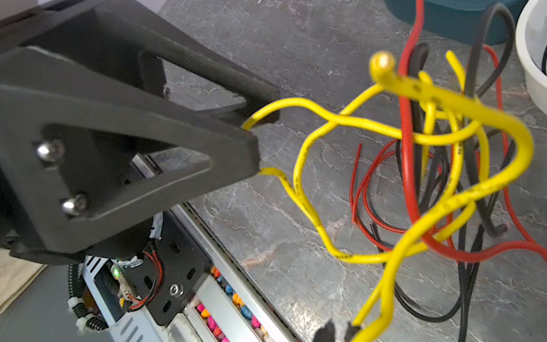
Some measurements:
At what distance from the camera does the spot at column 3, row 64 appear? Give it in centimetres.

Estimated at 11.8 centimetres.

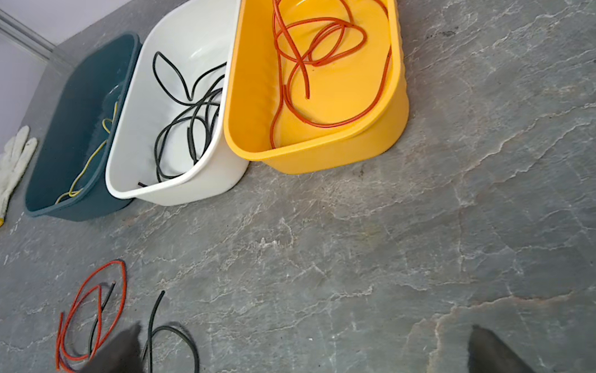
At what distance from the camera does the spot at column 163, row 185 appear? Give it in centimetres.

Estimated at 35.1 centimetres.

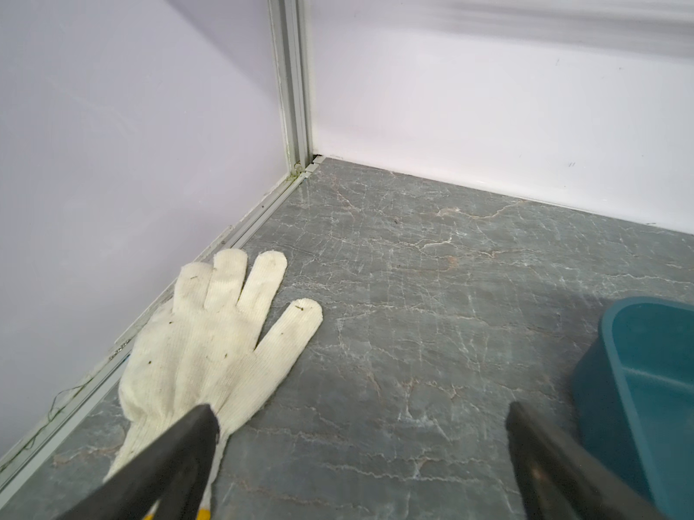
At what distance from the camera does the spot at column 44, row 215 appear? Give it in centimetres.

Estimated at 21.1 centimetres.

